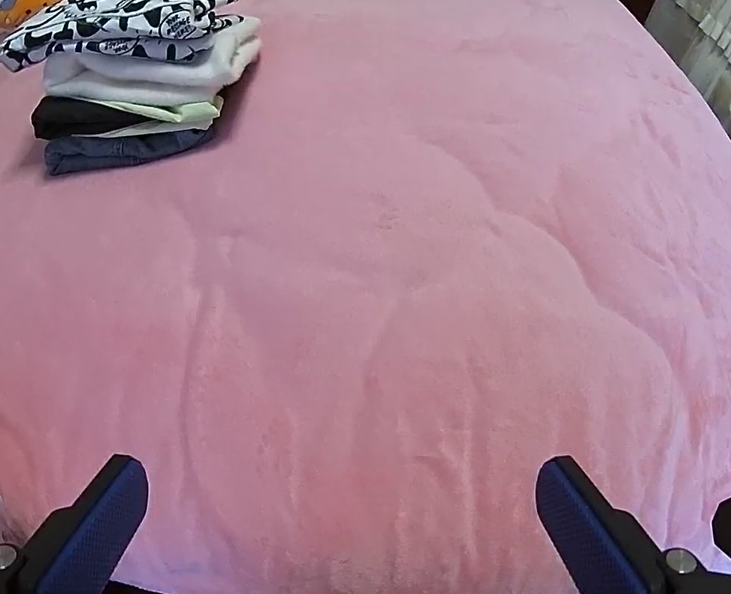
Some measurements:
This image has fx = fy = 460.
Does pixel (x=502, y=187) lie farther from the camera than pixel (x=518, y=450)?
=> yes
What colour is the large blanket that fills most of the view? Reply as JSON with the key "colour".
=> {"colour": "pink"}
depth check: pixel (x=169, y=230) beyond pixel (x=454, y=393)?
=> yes
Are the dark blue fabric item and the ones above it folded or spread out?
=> Folded
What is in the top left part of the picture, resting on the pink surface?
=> It is a stack of clothes or other fabric items.
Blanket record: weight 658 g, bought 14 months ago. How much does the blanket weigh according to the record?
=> The blanket weighs 658 g.
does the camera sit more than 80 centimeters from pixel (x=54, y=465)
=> no
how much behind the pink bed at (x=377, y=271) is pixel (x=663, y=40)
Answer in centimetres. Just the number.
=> 101.0
